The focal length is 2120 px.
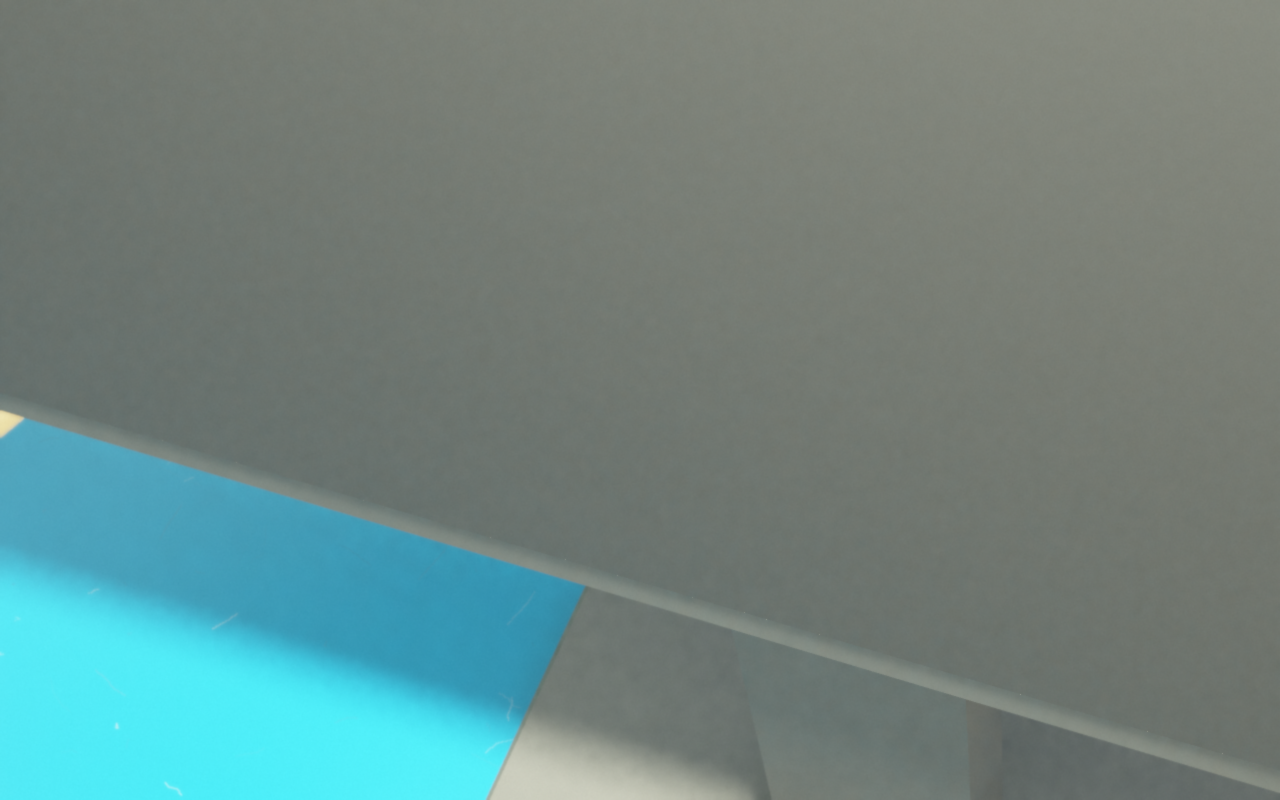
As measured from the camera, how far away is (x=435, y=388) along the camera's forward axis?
41.5 cm

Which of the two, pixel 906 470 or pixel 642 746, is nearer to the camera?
pixel 906 470

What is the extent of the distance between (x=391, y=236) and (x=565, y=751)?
26.0cm

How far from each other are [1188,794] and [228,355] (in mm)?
288

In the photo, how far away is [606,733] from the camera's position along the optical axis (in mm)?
600

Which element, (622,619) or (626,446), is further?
(622,619)

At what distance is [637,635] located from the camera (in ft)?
2.02

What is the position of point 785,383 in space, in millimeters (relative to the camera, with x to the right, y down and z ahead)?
(25, -3, 362)

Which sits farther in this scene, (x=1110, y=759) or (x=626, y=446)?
(x=1110, y=759)

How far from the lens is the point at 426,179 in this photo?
35.3cm

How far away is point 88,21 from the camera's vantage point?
35.4 cm

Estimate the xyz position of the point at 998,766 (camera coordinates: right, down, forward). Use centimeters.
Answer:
(9.1, 9.3, 53.8)

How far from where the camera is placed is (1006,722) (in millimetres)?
584

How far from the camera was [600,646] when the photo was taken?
61.6cm

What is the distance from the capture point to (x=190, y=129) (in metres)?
0.37

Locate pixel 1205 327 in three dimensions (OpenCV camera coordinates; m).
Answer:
(0.081, -0.010, 0.304)

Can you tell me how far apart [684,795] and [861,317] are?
27.9 cm

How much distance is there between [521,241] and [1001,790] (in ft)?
0.86

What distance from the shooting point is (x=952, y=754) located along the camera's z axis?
0.49m

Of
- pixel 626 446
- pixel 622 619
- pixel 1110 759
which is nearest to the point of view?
pixel 626 446

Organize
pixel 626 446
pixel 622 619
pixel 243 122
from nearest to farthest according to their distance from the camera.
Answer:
pixel 243 122, pixel 626 446, pixel 622 619

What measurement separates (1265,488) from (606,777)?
29.7 cm

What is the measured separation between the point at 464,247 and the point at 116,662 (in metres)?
0.33
